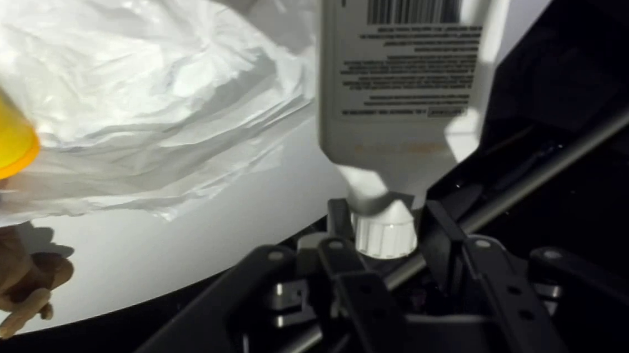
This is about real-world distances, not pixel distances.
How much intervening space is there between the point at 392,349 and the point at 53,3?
270 mm

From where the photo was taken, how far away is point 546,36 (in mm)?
1208

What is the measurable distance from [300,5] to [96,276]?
17.51 inches

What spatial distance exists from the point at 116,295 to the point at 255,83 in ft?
1.444

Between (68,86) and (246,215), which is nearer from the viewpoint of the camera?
(68,86)

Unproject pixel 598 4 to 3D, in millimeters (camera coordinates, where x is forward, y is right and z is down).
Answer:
(1042, 726, -442)

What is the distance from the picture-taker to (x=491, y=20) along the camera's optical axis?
0.114 meters

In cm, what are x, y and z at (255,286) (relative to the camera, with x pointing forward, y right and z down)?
(10.5, -1.5, 2.8)

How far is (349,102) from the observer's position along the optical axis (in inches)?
4.92

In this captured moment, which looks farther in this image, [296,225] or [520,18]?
[296,225]

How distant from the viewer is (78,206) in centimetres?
33.5

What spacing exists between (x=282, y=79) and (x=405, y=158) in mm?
286

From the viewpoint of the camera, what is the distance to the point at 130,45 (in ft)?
0.879

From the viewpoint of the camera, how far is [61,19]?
239 mm

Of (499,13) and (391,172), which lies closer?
(499,13)

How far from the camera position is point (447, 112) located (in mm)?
126

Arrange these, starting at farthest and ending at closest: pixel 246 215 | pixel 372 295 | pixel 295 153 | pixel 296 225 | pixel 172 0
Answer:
pixel 296 225, pixel 246 215, pixel 295 153, pixel 172 0, pixel 372 295

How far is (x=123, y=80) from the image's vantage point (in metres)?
0.287

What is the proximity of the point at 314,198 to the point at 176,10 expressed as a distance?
46.3 cm

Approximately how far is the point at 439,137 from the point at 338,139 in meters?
0.032

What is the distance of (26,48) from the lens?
26.1 cm

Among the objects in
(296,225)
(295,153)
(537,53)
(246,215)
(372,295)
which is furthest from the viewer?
(537,53)

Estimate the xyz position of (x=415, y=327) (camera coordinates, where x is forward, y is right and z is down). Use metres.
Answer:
(0.091, 0.022, 0.033)
